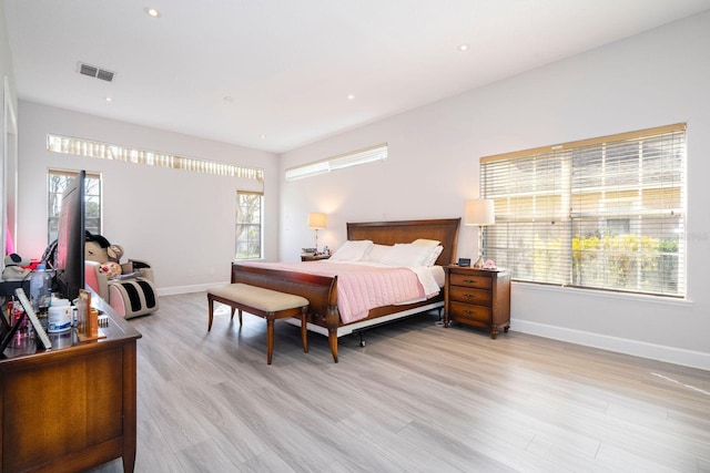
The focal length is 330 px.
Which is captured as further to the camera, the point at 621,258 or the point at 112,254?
the point at 112,254

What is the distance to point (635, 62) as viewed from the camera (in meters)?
3.07

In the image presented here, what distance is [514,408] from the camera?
212 cm

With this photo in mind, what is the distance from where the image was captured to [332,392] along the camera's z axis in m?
2.31

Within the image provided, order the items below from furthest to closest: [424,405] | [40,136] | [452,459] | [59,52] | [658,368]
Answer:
[40,136] → [59,52] → [658,368] → [424,405] → [452,459]

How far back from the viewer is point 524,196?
380 centimetres

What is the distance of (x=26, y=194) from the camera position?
457 centimetres

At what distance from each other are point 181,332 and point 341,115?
12.1ft

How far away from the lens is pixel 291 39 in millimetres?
3088

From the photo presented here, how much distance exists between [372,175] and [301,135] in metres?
1.68

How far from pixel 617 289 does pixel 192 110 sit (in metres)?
5.71

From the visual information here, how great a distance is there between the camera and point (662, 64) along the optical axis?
2.94m

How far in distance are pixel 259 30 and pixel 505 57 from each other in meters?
2.45

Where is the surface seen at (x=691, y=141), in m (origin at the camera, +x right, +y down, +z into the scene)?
(2.86, -0.81, 2.81)

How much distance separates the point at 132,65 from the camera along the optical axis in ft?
11.7

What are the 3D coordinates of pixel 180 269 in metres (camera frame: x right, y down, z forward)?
(-3.18, 0.61, 6.02)

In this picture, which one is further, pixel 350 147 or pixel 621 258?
pixel 350 147

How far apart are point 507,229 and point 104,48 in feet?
15.3

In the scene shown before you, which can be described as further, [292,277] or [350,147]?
[350,147]

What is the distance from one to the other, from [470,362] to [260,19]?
3453 millimetres

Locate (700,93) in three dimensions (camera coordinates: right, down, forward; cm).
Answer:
(290, -120, 277)

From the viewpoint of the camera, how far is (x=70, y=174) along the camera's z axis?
4961mm

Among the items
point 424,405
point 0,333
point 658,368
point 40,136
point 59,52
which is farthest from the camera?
point 40,136
